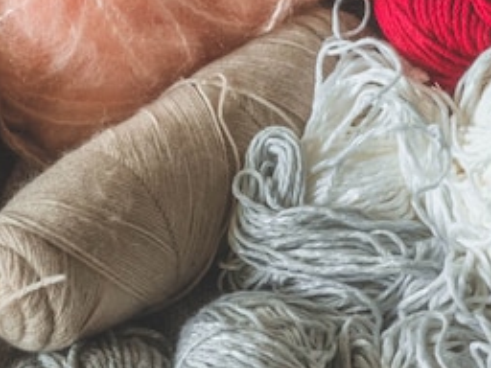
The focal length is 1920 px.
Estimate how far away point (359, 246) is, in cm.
59.2
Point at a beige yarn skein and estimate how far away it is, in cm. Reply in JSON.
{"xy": [137, 200], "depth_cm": 59.5}
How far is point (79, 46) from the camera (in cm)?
62.5
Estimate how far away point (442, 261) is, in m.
0.59
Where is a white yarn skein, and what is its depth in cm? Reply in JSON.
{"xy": [373, 131], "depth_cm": 59.6}
